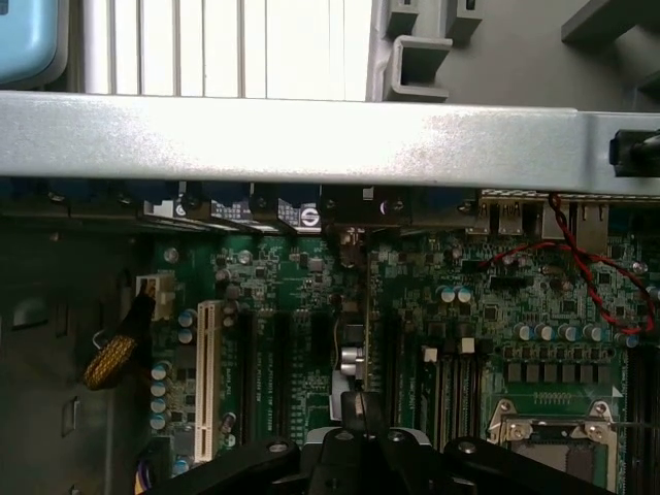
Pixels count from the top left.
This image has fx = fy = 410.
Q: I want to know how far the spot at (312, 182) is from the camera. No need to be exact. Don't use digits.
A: three inches
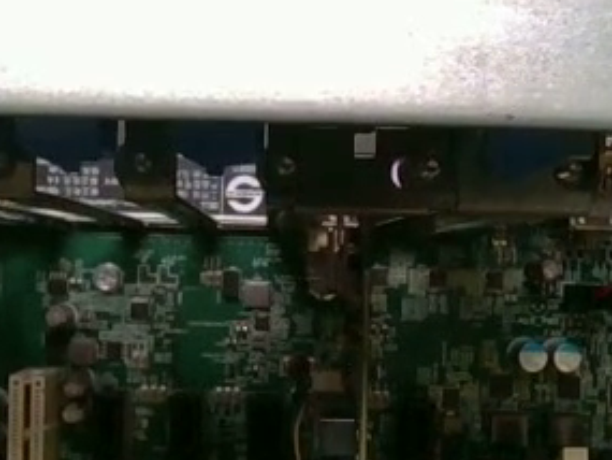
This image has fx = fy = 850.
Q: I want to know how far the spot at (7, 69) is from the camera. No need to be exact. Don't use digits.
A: three inches
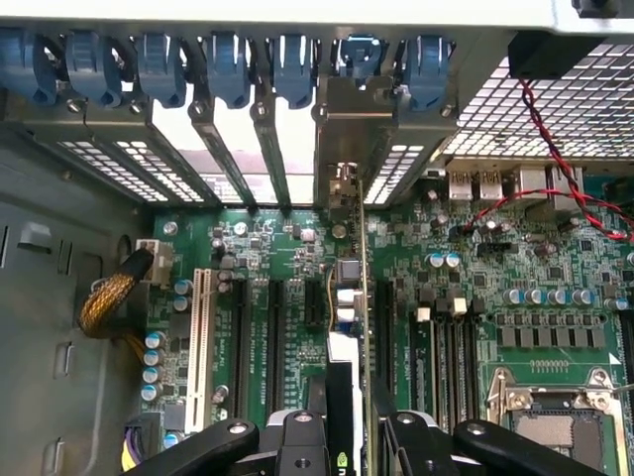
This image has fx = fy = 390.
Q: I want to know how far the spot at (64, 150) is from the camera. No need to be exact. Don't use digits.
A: six inches
